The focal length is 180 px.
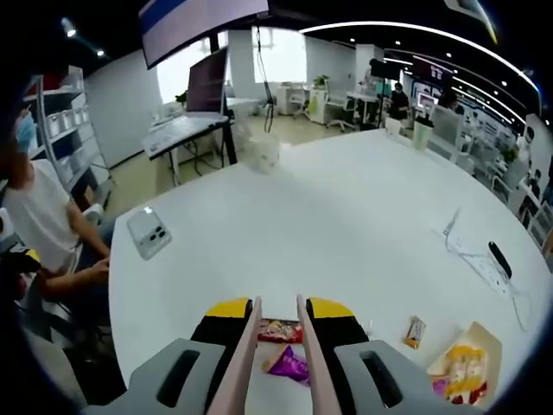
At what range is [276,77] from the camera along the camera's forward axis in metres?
3.85

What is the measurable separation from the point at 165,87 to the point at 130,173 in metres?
1.97

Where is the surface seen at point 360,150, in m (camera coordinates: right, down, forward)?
(0.266, -0.211, 0.534)

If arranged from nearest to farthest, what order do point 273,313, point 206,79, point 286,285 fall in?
1. point 273,313
2. point 286,285
3. point 206,79

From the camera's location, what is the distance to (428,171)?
1.458 ft

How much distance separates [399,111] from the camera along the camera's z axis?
276.1 centimetres

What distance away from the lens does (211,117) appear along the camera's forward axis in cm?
50.5

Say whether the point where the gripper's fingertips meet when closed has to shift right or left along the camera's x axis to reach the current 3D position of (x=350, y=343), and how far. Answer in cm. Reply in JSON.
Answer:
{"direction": "right", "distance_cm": 1.8}

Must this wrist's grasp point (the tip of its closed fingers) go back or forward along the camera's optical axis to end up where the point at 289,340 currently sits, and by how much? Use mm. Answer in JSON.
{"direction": "forward", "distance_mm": 32}

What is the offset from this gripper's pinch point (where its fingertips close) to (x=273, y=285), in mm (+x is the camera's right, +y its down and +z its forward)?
(-19, 36, 95)

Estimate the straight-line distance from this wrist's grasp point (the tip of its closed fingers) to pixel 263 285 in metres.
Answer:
0.11

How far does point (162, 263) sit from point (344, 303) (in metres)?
0.28

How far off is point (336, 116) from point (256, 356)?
3.95m

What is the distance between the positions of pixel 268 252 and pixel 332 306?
0.575 feet

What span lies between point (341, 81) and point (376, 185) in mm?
6145

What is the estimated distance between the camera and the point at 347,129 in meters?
3.14

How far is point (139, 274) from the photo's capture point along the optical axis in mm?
227

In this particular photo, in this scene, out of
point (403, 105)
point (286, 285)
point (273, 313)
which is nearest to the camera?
point (273, 313)

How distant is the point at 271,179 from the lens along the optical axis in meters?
0.41

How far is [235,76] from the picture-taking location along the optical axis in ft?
11.11

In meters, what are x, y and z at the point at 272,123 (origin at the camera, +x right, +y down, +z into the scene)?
(-0.151, -1.962, 3.602)

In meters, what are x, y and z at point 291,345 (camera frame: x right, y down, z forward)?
(0.013, 0.144, 0.163)

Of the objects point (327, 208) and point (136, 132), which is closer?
point (327, 208)

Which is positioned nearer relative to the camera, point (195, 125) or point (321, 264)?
point (321, 264)

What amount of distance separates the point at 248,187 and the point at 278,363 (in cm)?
33.4

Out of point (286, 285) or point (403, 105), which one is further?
point (403, 105)

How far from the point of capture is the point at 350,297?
20.1 centimetres
